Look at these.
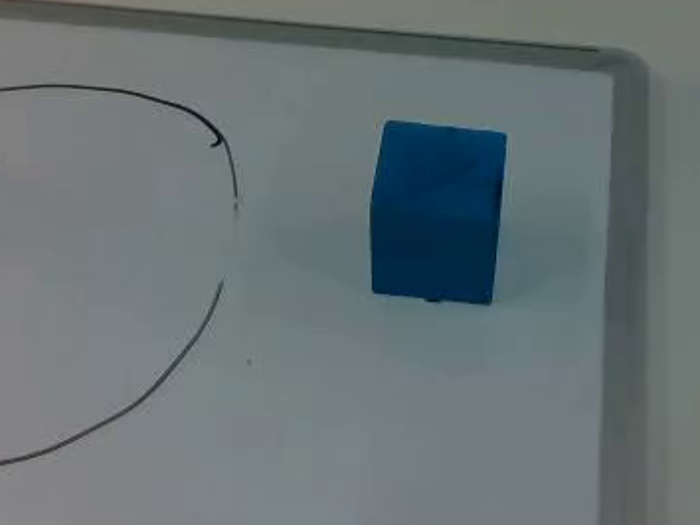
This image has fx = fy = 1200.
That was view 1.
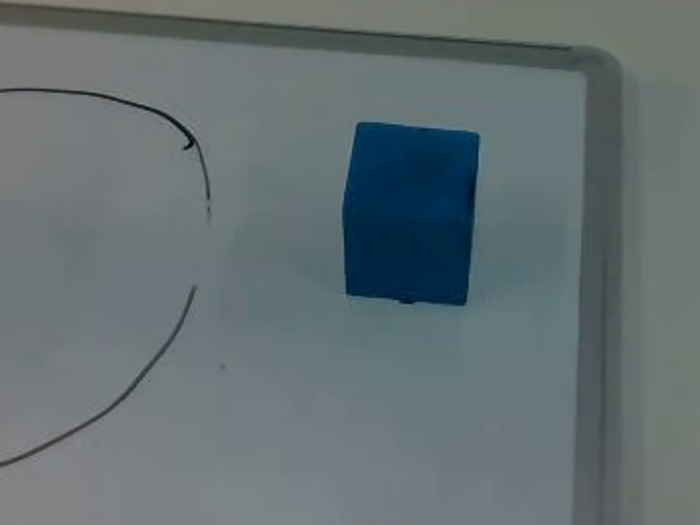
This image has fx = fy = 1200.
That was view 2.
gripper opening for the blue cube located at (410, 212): 5cm.
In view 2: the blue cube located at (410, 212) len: 7cm.
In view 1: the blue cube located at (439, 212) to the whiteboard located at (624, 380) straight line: 10cm.
